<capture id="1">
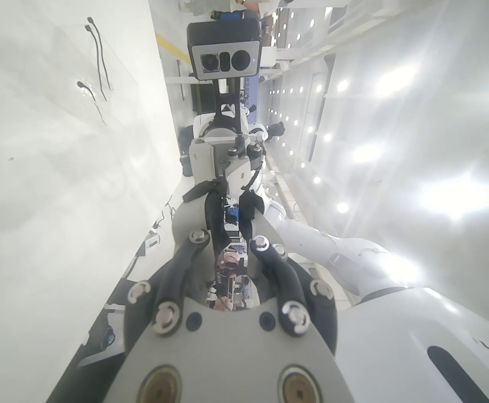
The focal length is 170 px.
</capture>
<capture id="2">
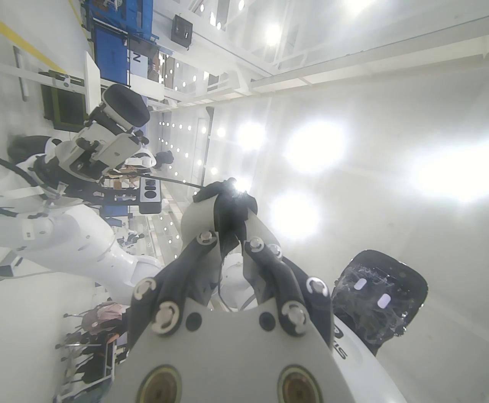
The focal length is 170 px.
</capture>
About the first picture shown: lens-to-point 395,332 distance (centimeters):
25.2
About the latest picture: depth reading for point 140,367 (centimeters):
5.1
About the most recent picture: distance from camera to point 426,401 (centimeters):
251.8
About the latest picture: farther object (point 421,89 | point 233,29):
point 233,29
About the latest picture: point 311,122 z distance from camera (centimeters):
398.4
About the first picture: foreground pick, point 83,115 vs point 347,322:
point 83,115
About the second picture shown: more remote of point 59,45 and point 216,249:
point 59,45
